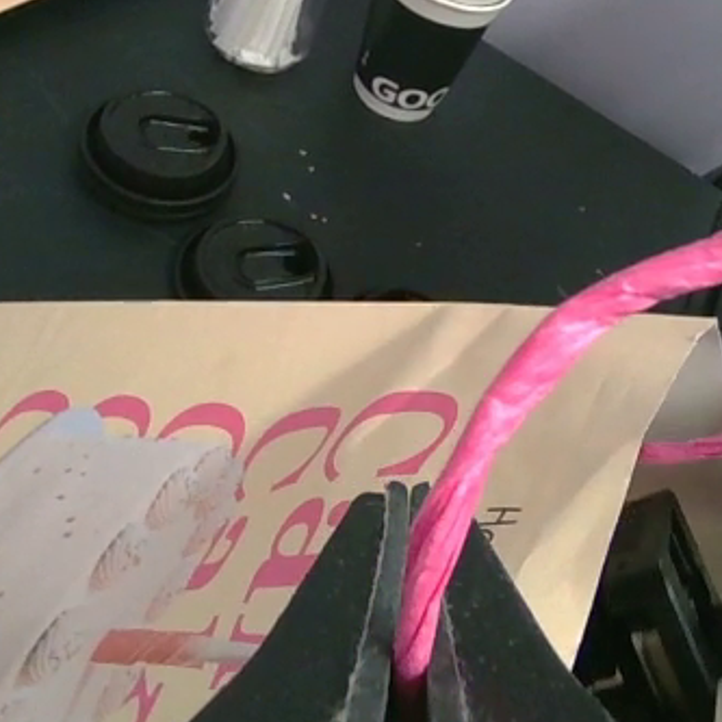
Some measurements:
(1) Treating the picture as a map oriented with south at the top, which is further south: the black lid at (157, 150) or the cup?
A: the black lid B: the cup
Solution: B: the cup
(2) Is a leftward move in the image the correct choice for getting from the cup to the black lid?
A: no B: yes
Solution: B: yes
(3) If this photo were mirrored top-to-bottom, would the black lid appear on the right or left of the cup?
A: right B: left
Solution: B: left
